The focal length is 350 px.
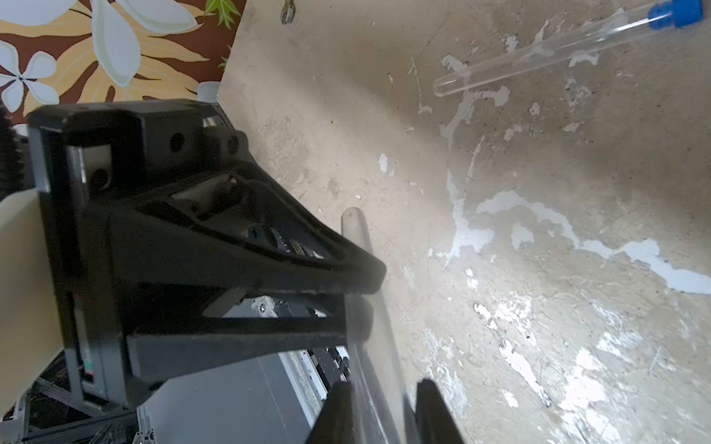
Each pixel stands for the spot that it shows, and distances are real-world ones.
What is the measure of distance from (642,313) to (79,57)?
0.757m

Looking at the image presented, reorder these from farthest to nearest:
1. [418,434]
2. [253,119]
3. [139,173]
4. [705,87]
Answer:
1. [253,119]
2. [705,87]
3. [139,173]
4. [418,434]

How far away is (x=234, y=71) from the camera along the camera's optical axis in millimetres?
606

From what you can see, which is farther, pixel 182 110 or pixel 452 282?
pixel 452 282

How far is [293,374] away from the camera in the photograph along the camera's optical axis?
399mm

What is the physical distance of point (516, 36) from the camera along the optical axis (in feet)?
0.766

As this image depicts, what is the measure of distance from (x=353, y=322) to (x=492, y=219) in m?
0.156

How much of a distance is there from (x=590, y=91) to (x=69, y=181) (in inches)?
9.80

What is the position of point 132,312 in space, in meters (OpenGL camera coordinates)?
(-0.071, -0.027, -0.122)

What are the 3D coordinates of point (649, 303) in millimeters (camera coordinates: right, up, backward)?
(151, -39, -173)

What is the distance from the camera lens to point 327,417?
0.082 meters

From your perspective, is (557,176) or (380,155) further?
(380,155)

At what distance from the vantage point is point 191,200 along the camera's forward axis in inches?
5.08

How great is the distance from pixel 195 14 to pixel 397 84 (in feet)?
1.602

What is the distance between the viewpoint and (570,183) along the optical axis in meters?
0.203

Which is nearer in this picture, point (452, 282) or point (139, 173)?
point (139, 173)

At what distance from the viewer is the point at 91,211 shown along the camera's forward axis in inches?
4.33

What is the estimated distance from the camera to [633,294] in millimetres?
178

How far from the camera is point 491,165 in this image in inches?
9.58

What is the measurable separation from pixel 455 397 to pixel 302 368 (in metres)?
0.187

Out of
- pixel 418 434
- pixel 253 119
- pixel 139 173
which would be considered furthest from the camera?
pixel 253 119

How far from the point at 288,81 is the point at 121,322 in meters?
0.402

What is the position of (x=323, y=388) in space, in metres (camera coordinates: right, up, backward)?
(-0.030, -0.152, -0.364)
